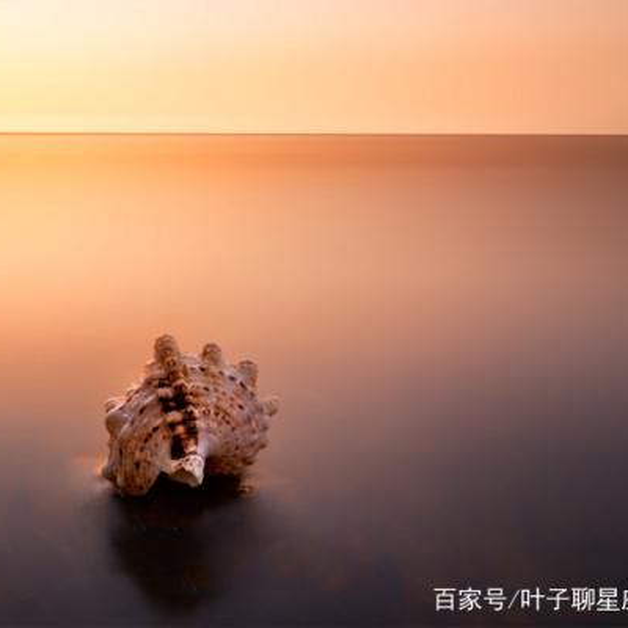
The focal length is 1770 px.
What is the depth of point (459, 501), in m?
1.086
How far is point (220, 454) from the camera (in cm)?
107.7
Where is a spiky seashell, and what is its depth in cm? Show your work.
Location: (186, 419)
Endpoints: (102, 470), (255, 387)
Size in the image = sqrt((255 - 102)^2 + (470 - 387)^2) = 174 px
True size: about 10.5 cm
Distance = focal length * true size / size in the image = 1770 * 10.5 / 174 = 106.8 cm
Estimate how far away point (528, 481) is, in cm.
111.7
